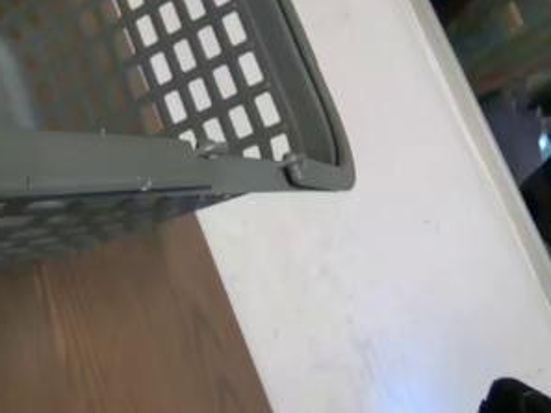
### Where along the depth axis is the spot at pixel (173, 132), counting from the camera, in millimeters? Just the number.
481

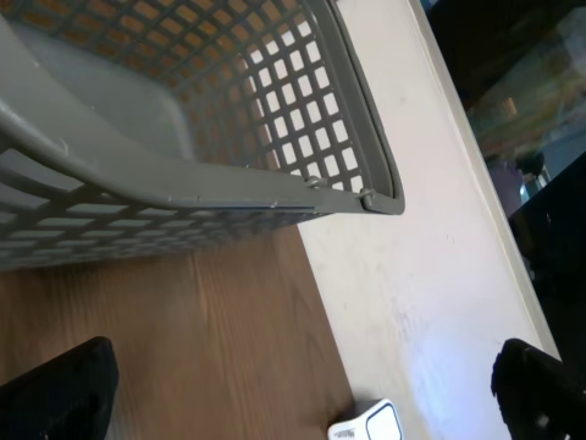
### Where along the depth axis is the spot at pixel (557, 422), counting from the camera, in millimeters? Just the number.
73

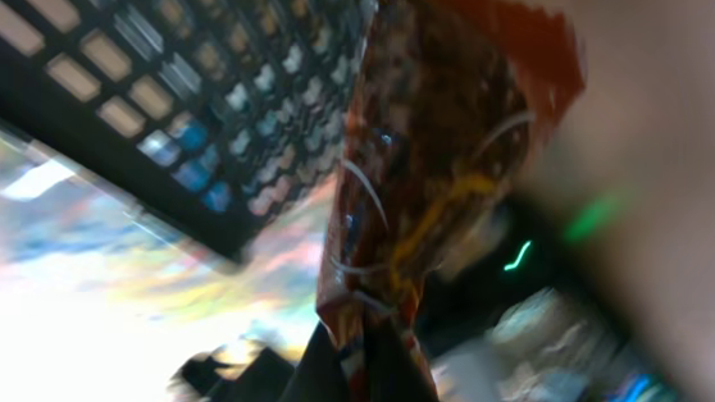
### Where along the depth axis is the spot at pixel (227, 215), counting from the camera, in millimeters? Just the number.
361

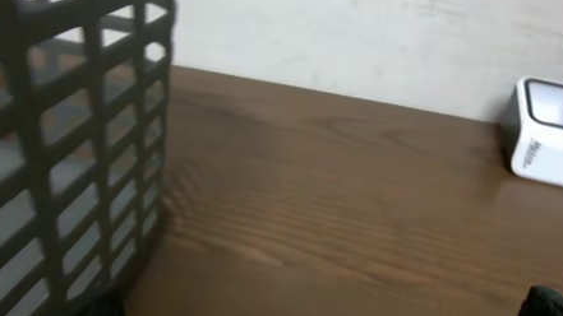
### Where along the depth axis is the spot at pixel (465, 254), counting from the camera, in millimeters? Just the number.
342

